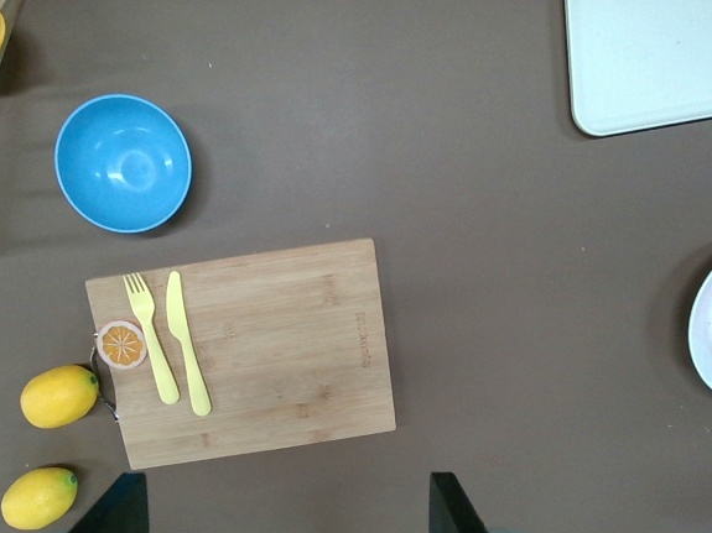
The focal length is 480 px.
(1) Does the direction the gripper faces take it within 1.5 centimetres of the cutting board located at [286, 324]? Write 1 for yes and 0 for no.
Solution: 0
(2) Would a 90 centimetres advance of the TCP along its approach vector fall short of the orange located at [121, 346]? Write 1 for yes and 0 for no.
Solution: 0
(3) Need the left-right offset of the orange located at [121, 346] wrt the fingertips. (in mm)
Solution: left: 218
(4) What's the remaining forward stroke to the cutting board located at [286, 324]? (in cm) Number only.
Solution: 39.5
